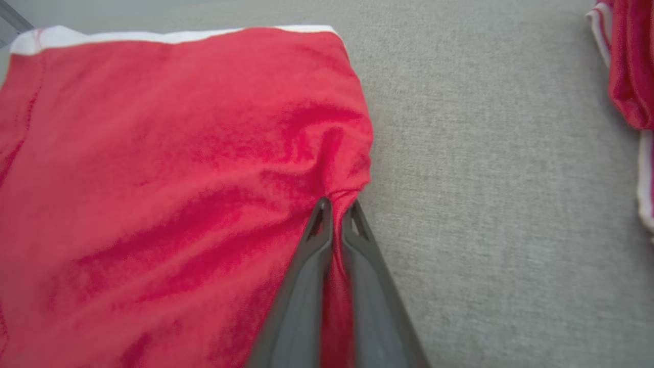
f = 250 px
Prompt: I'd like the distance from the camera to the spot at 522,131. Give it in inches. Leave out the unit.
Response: 4.9

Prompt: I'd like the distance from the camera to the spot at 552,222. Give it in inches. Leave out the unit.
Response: 4.0

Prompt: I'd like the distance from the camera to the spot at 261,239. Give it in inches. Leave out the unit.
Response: 4.0

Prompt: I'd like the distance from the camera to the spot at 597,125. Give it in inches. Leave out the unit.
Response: 4.7

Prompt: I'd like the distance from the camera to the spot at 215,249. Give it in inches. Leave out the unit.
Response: 3.9

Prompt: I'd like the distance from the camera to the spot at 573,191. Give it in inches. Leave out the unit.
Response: 4.2

